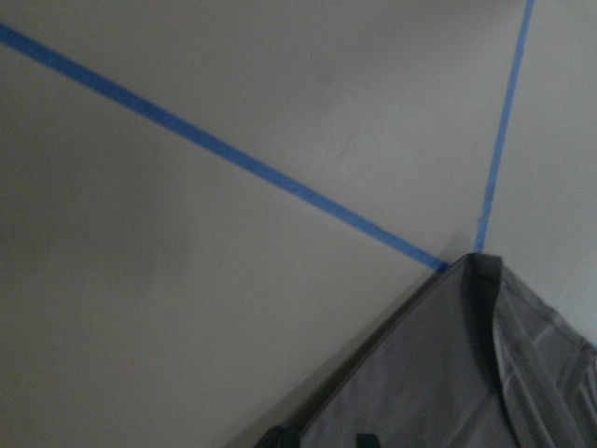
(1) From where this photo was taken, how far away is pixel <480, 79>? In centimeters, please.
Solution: 40.5 centimeters
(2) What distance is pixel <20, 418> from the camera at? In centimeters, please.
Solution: 21.1 centimeters
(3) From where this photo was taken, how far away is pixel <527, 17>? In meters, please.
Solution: 0.454 meters
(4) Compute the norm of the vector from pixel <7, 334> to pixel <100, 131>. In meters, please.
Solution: 0.113 meters
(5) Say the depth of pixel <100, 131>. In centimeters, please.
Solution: 23.6 centimeters
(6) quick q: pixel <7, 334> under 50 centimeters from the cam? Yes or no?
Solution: Yes
